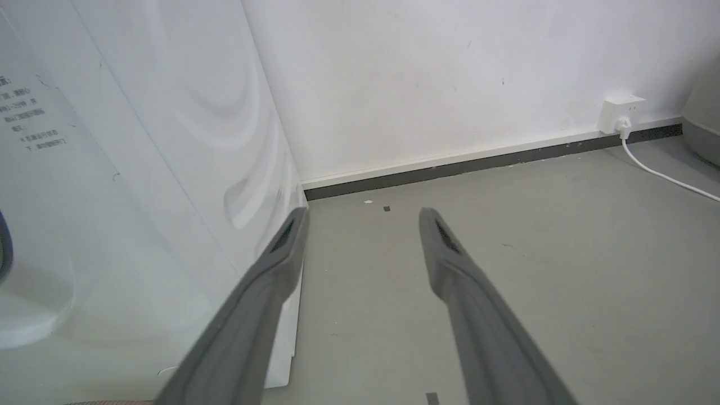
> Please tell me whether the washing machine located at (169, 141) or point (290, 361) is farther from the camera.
point (290, 361)
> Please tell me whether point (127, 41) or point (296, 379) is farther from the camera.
point (296, 379)
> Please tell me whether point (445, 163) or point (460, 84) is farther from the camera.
point (445, 163)
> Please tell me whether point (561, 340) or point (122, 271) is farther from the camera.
point (561, 340)
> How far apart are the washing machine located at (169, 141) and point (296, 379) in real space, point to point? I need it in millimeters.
417 mm
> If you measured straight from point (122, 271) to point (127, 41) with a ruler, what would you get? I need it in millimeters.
197 mm
